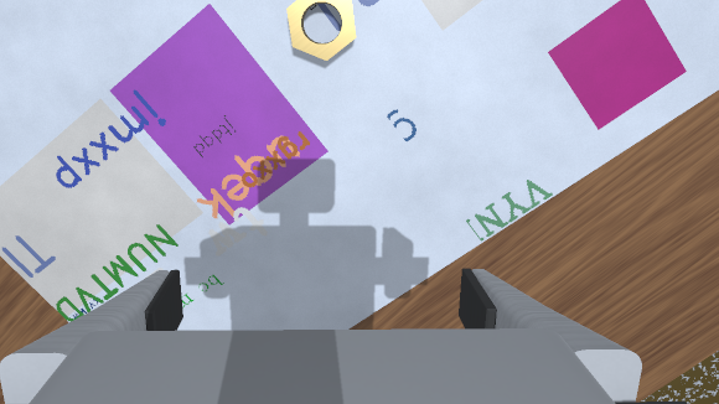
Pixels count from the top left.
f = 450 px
For a straight-on approach to the nut at (304,5), shift the end effector 0.8 cm to the left and 8.5 cm up.
The forward offset of the nut at (304,5) from the gripper's fingertips along the tool axis is 11.7 cm.
Seen from the camera, the spot at pixel (21,236) lies at a depth of 27.7 cm.
To line the gripper up with the spot at pixel (21,236), it needs to move 18.3 cm to the left.
